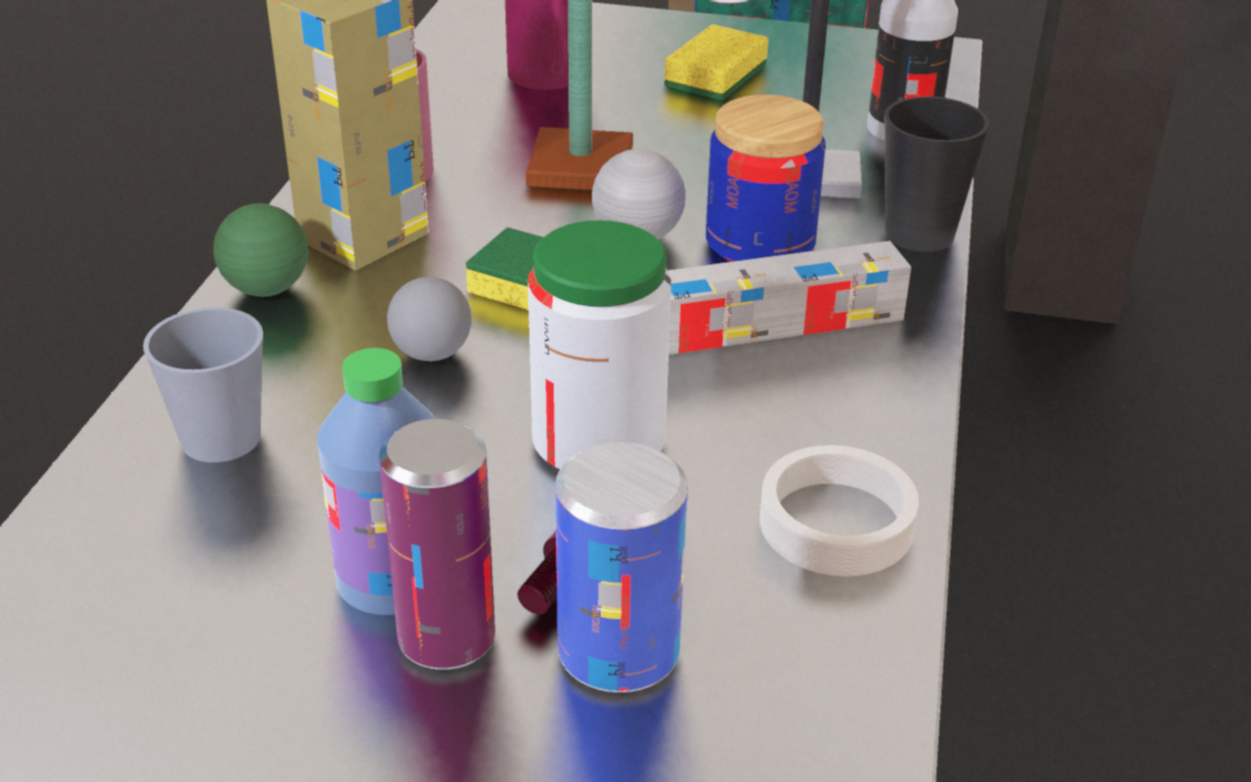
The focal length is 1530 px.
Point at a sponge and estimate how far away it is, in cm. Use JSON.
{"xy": [715, 62], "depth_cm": 139.4}
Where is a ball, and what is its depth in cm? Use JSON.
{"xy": [640, 192], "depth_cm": 113.5}
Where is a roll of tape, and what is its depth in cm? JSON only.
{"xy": [831, 546], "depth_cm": 87.0}
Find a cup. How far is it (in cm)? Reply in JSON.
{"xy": [929, 168], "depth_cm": 112.9}
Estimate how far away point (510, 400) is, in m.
1.016
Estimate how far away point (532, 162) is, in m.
1.258
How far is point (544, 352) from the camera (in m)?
0.905
